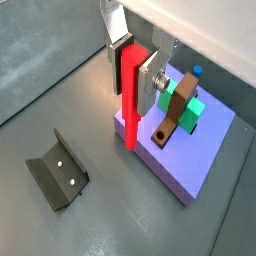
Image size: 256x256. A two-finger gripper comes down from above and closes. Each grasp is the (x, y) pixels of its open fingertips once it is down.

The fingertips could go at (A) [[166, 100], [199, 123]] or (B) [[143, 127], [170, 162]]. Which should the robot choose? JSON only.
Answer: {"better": "A", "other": "off_balance"}

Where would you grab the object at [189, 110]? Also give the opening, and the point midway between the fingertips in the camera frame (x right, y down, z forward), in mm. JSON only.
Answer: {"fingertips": [[170, 90], [200, 123]], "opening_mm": 88, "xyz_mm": [135, -37, 352]}

